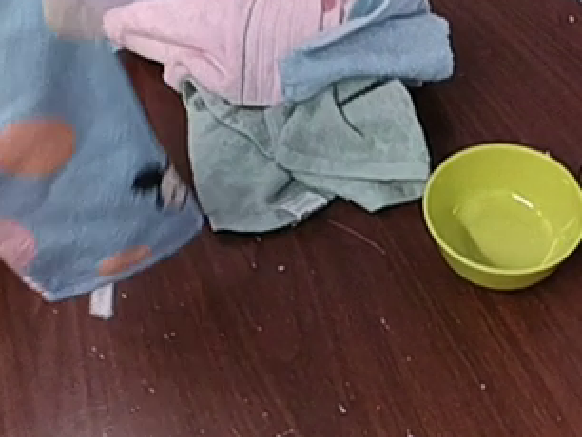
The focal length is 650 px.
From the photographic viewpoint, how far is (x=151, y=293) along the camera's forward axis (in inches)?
19.24

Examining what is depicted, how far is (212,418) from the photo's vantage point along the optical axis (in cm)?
41.6

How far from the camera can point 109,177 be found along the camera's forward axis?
357 mm

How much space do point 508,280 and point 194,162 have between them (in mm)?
283

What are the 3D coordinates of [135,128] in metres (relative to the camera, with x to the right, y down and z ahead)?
(-0.088, -0.051, 0.355)

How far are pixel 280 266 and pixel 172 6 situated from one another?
1.011 ft

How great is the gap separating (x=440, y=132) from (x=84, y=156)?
31.6 centimetres

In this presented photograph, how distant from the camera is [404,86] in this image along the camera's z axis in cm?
52.9

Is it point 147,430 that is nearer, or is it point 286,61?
point 147,430

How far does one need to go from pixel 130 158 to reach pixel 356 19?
234mm

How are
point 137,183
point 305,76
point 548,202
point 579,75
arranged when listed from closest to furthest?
point 137,183 → point 548,202 → point 305,76 → point 579,75

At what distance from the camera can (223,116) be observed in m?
0.56

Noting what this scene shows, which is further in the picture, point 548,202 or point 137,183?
point 548,202

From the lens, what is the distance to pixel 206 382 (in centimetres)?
43.3

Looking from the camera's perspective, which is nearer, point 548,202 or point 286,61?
point 548,202

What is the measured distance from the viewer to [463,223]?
0.46m

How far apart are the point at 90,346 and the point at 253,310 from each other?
130 millimetres

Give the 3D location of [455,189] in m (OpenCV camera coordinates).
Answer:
(0.119, -0.022, 0.460)

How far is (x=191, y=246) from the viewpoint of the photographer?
0.51 m

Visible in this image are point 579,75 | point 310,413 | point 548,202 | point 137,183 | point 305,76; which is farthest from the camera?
point 579,75

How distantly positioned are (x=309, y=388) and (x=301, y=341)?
0.120ft

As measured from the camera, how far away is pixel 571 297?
422 millimetres

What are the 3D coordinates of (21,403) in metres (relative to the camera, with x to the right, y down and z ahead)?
(-0.209, 0.133, 0.449)
